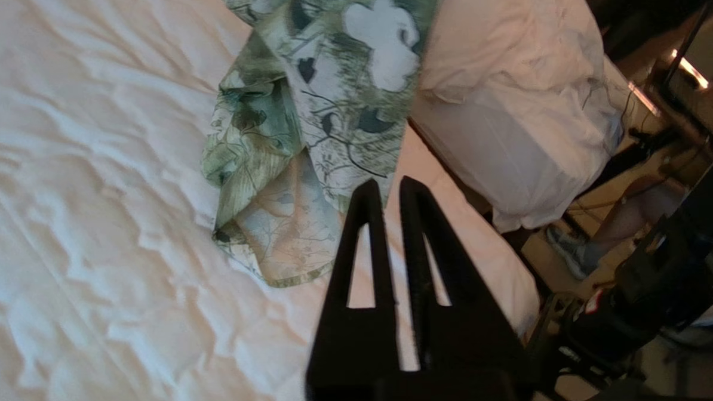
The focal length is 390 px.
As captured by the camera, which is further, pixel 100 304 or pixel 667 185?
pixel 667 185

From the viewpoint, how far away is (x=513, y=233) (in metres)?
1.416

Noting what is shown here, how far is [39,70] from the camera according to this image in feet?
1.378

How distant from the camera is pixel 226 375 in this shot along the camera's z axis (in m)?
0.336

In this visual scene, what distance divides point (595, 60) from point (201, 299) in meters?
1.407

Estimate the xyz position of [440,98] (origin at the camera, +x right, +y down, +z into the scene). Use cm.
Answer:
(23.5, -28.7, 108.1)

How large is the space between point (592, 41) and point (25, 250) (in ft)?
4.985

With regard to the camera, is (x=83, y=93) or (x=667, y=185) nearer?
(x=83, y=93)

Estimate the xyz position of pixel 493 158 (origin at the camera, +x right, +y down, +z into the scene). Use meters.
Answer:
(0.393, -0.121, 1.104)

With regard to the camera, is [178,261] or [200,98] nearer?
[178,261]

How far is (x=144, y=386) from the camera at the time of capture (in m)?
0.304

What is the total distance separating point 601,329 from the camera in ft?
1.722

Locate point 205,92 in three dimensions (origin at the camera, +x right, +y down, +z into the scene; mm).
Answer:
(-201, -143, 510)

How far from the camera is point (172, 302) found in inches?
13.71

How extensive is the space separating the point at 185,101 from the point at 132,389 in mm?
337

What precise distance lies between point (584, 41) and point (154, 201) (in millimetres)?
1362

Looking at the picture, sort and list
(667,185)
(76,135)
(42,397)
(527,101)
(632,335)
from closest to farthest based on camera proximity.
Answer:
1. (42,397)
2. (76,135)
3. (632,335)
4. (527,101)
5. (667,185)

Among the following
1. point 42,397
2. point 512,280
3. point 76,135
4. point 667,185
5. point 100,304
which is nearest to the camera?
point 42,397

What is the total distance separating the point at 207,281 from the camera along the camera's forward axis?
0.371m

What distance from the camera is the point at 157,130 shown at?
0.449m

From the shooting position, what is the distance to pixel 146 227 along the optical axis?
0.380m

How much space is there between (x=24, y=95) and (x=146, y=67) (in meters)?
0.134

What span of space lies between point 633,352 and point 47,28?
2.769 ft
